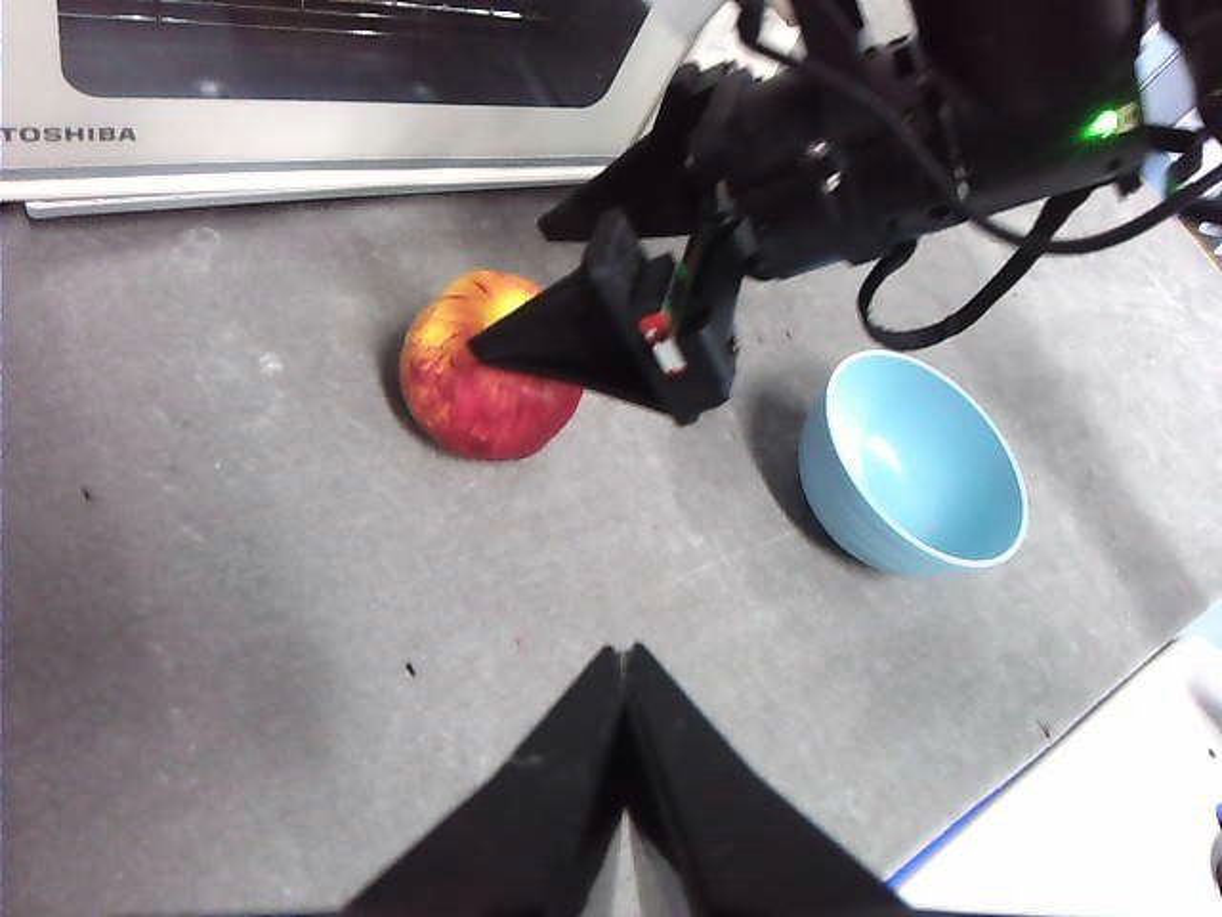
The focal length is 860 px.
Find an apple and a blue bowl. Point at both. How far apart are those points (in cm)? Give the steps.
Apple: pixel (485, 411), depth ≈ 33.4 cm
Blue bowl: pixel (909, 472), depth ≈ 48.8 cm
Offset across the image ≈ 21.5 cm
Depth offset = 48.8 − 33.4 = 15.4 cm
Straight-line distance = √(offset across the image² + depth offset²) = √(21.5² + 15.4²) = 26.4 cm
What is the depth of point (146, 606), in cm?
28.9
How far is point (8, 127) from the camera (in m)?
0.287
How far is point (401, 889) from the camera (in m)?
0.070
